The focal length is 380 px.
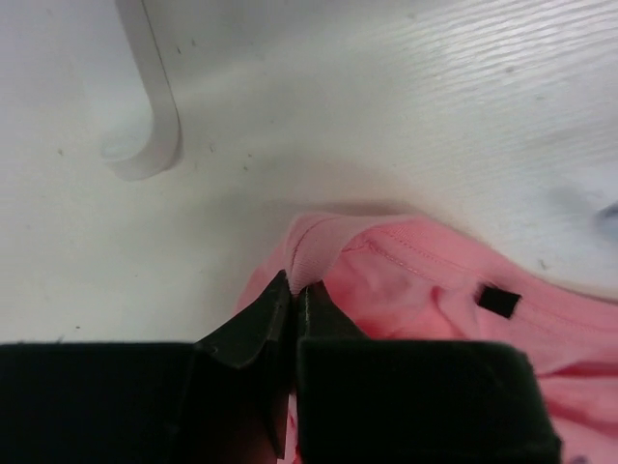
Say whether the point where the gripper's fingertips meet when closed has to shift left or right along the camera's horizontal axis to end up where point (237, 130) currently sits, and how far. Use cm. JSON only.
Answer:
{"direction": "left", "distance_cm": 3.0}

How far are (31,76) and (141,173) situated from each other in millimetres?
83

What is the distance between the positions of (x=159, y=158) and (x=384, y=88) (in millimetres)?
106

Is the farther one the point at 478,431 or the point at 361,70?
the point at 361,70

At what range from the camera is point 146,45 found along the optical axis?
0.17 metres

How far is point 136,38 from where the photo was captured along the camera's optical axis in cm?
15.9

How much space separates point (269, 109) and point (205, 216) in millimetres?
66

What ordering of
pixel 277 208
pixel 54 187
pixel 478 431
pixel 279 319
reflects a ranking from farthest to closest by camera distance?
pixel 54 187 > pixel 277 208 > pixel 279 319 > pixel 478 431

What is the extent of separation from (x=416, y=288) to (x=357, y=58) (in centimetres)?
10.6

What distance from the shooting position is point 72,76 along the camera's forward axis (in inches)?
7.29

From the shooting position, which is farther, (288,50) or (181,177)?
(181,177)

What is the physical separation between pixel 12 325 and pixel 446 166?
297mm

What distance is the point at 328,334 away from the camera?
0.08m

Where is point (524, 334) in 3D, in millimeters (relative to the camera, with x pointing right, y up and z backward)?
(101, -46, -177)

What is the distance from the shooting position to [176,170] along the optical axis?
0.19m

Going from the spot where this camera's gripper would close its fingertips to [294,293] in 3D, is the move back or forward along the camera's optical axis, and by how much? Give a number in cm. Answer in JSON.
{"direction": "back", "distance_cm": 3.3}

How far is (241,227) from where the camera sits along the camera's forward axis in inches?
7.78

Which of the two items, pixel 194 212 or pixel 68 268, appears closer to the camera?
pixel 194 212

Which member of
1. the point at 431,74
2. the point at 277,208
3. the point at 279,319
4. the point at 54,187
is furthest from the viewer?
the point at 54,187

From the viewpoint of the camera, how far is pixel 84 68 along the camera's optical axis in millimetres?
162

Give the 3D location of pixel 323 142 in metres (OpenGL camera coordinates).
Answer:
(0.006, 0.044, -0.174)

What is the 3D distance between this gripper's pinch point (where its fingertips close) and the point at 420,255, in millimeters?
61

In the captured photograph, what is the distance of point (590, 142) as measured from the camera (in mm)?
153

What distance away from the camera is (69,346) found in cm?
3.4

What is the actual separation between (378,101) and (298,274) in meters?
0.09

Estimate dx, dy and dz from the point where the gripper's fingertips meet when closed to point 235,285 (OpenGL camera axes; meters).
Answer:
(-0.037, -0.011, -0.061)

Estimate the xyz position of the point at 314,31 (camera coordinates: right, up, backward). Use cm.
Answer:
(0.1, 8.7, -15.8)
